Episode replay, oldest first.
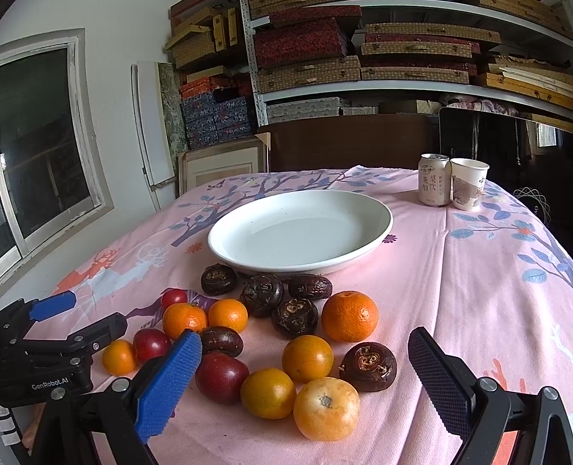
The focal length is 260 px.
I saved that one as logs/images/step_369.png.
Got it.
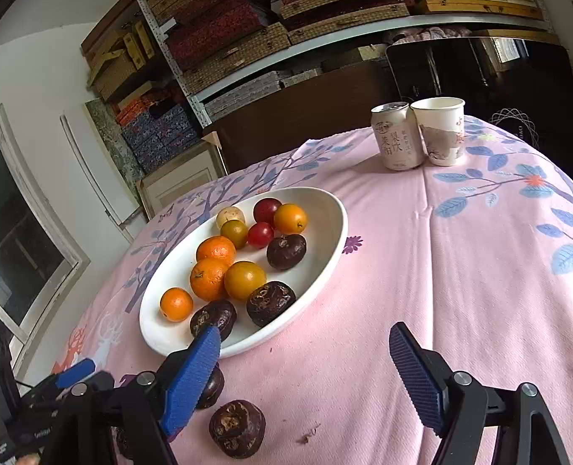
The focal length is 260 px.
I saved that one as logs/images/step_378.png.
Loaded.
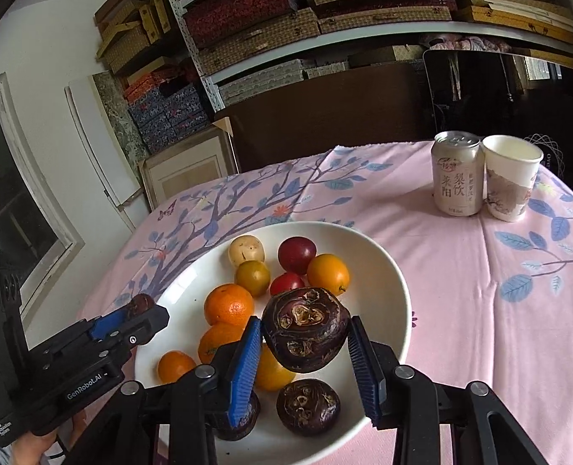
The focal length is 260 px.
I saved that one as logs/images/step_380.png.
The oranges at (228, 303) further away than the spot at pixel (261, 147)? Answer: No.
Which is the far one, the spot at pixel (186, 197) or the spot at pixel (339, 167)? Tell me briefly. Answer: The spot at pixel (186, 197) lies farther out.
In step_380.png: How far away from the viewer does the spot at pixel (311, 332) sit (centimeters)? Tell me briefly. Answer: I'd say 10.7 centimeters.
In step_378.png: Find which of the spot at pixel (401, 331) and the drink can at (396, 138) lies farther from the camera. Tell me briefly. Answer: The farther one is the drink can at (396, 138).
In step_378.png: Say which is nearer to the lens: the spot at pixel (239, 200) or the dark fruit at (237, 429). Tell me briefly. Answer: It looks like the dark fruit at (237, 429) is nearer.
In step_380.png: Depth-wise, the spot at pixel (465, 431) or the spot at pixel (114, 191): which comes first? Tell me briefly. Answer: The spot at pixel (465, 431) is closer.
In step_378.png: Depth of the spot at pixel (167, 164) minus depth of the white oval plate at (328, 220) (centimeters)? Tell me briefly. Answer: The spot at pixel (167, 164) is farther by 106.4 centimeters.
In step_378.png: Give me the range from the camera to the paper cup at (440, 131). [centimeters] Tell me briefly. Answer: It's about 26.3 centimeters away.
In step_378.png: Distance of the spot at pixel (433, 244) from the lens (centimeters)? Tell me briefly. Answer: Close to 20.4 centimeters.
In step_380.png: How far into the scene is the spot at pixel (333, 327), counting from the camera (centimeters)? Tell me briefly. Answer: 10.7 centimeters from the camera.
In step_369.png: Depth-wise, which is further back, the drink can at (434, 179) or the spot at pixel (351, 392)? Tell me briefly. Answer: The drink can at (434, 179) is more distant.
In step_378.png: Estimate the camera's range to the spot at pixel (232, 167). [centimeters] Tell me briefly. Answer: I'd estimate 127.4 centimeters.
